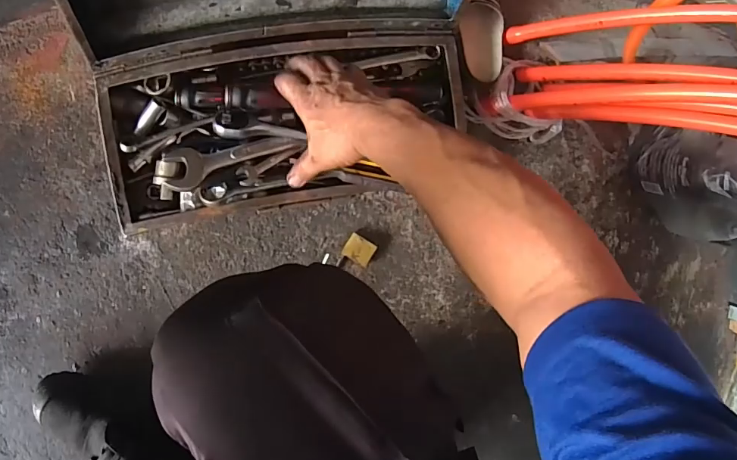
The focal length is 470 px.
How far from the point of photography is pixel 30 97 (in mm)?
437

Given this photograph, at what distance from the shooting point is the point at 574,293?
254mm

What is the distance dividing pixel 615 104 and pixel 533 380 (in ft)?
1.206

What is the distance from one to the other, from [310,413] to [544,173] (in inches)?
21.39

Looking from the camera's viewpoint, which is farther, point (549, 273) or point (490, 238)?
point (490, 238)

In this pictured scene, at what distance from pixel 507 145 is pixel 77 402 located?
687mm

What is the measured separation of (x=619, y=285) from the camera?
25.9cm

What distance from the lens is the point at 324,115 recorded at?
43.0 cm

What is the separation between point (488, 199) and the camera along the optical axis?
31.2 centimetres

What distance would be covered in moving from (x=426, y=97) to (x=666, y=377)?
1.481 ft

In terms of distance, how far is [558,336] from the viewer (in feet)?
0.797

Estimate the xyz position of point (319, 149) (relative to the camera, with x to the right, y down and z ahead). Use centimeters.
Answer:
(-4.6, -7.8, 44.4)

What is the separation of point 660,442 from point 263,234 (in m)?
0.481

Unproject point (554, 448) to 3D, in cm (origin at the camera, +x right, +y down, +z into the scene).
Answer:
(10.4, 10.9, 21.5)

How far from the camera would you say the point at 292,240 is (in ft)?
1.869

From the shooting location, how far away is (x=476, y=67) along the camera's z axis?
571 millimetres

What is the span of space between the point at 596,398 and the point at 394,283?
0.419 m

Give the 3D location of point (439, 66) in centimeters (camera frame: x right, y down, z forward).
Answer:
(9.6, -21.0, 56.8)

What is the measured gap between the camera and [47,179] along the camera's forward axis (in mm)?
463
